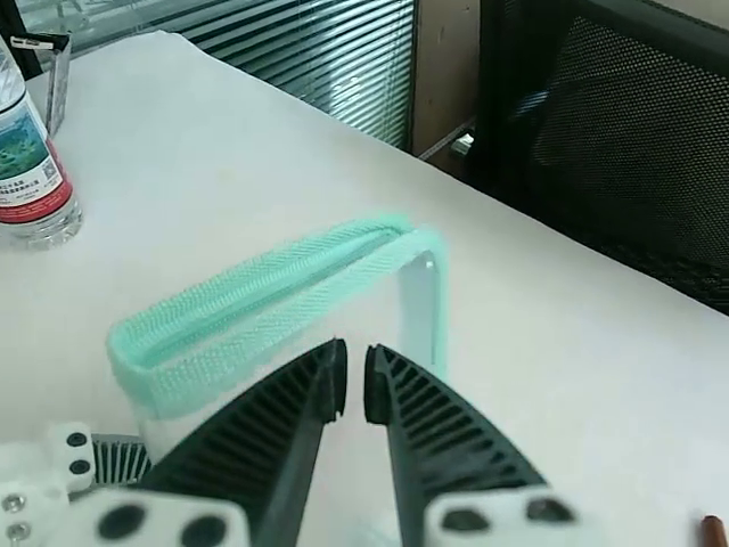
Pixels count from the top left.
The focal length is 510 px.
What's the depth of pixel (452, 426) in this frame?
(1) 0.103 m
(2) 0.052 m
1
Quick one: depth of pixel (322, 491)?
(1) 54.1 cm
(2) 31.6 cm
2
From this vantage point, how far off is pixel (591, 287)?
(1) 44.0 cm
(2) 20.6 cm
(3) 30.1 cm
1
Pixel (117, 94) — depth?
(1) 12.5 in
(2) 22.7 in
2
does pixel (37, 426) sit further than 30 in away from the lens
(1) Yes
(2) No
2
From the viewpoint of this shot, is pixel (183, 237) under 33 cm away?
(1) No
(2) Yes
1
